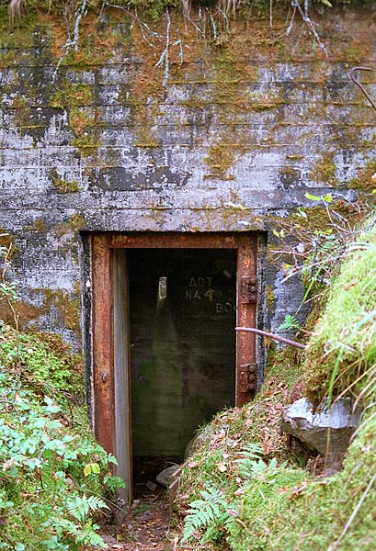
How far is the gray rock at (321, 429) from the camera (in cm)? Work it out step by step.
Edges: (280, 425), (358, 425)
Actual size ≈ 37.3 cm
Size in the image = 358 − 280 = 78 px
Focal length ≈ 530 px
Depth = focal length × actual size / size in the image = 530 × 37.3 / 78 = 253.4 cm
